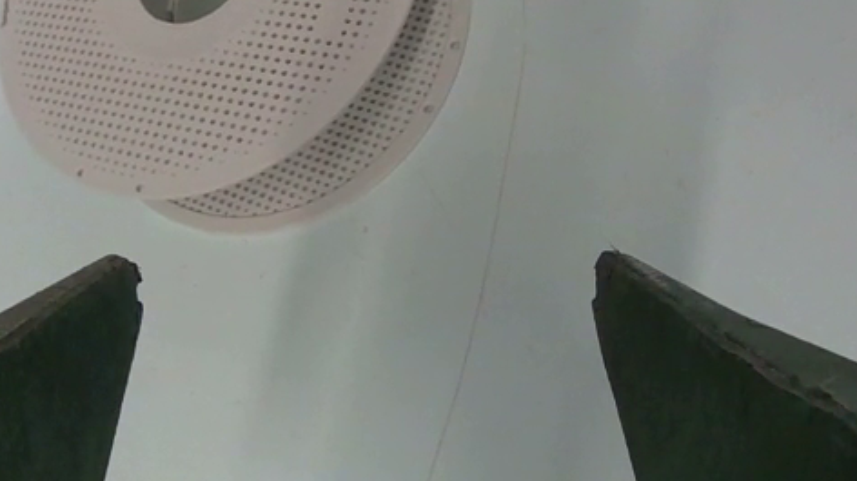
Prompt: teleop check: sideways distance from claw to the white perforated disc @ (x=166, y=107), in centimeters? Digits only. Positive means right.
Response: -7.6

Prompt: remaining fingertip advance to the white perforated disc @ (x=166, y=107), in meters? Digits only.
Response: 0.128

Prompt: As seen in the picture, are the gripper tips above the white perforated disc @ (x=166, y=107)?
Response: no

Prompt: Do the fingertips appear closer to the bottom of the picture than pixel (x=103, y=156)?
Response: yes

